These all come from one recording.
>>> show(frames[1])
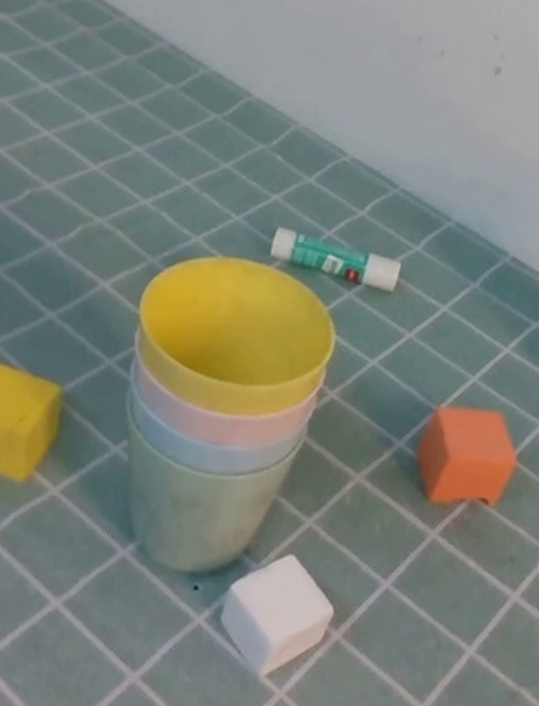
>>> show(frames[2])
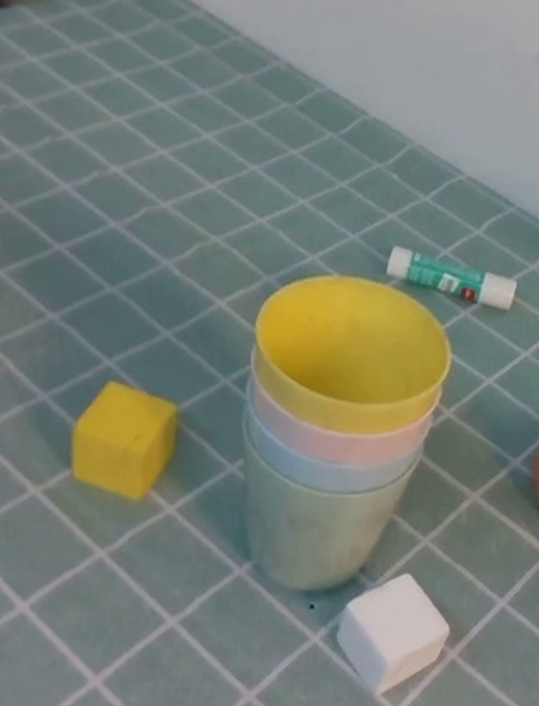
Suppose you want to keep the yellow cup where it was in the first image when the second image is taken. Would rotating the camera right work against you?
No
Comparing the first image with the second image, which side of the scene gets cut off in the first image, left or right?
Left
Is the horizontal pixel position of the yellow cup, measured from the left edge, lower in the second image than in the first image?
No
